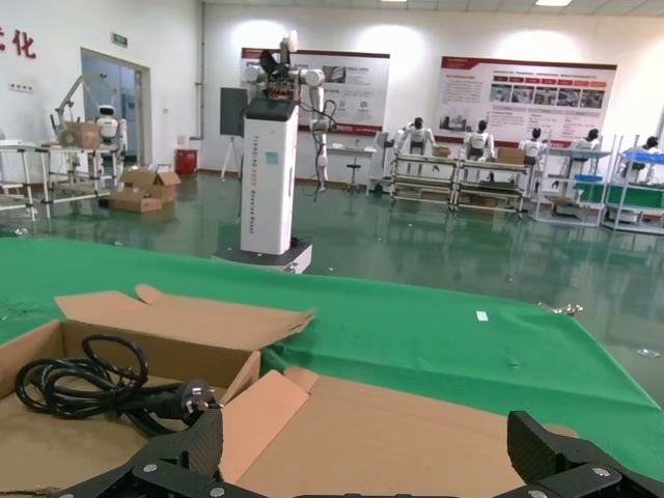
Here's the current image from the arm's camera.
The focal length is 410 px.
Operator: The spot at (481, 202) vs the spot at (1, 141), which is nearer the lens?
Robot: The spot at (1, 141).
Operator: The spot at (258, 278) vs the spot at (348, 23), which is nearer the lens?
Robot: The spot at (258, 278).
Operator: The spot at (450, 413) vs the spot at (497, 107), which is nearer the lens?
Robot: The spot at (450, 413).
